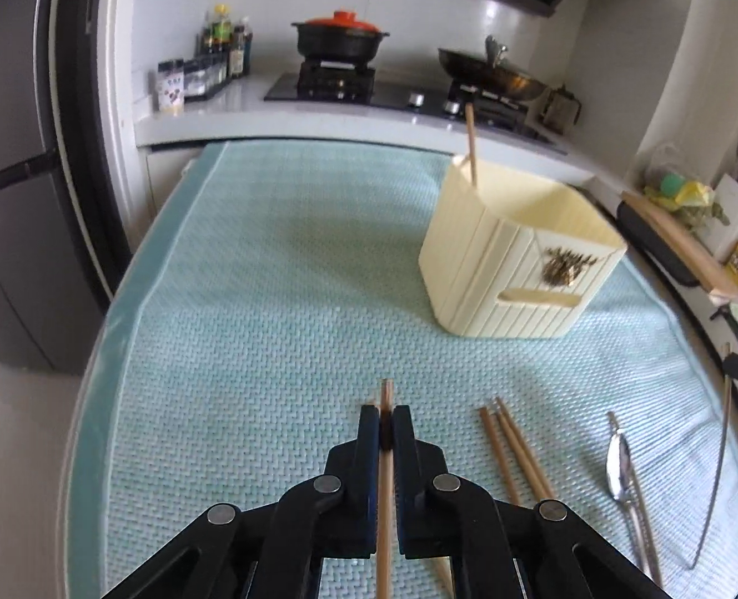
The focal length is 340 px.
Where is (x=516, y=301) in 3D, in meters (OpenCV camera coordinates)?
(0.127, 0.001, 0.279)

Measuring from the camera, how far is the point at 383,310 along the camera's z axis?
0.310 m

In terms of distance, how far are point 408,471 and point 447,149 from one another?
2.187 feet

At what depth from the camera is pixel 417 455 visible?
0.276ft

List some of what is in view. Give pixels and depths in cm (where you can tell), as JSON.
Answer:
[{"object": "cream ribbed utensil holder", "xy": [518, 261], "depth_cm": 24.3}, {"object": "orange lid", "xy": [344, 22]}, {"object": "light blue woven mat", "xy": [274, 322], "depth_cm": 28.3}, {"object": "wok", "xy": [491, 75], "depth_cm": 67.9}, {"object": "metal spoon", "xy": [619, 461], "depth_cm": 21.0}, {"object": "wooden chopstick", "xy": [383, 544]}]

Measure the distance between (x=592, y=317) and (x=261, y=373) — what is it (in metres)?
0.381

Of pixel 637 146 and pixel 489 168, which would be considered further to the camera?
pixel 637 146

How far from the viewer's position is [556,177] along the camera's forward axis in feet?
2.253

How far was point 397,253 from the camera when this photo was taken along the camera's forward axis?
382mm

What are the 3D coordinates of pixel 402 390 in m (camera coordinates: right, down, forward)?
(0.026, 0.070, 0.259)

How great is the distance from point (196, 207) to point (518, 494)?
0.465 meters

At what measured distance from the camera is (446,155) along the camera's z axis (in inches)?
24.92

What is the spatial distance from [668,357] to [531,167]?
49.9cm

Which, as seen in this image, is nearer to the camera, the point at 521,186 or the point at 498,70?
the point at 521,186

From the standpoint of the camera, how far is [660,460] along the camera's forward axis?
9.01 inches

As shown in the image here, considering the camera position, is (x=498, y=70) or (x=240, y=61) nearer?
(x=498, y=70)

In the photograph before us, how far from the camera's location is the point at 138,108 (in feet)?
1.575

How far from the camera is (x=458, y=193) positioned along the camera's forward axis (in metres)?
0.274
